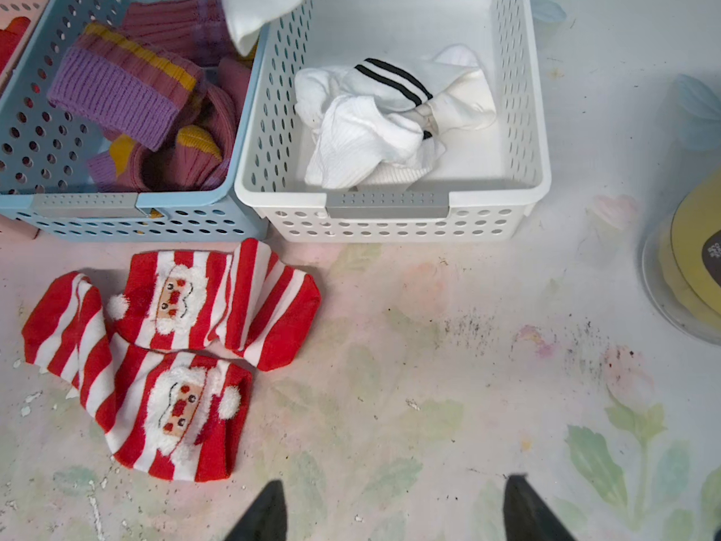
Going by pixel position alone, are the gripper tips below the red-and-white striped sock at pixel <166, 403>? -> yes
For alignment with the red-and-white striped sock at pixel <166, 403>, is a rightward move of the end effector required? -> no
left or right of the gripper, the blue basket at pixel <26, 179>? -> left
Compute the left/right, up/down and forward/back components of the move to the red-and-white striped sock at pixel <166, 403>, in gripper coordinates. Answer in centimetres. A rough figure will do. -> 16 cm left, 12 cm down, 15 cm forward
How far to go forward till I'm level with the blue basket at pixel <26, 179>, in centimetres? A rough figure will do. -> 26 cm
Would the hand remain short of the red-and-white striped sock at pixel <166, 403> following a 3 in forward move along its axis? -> yes
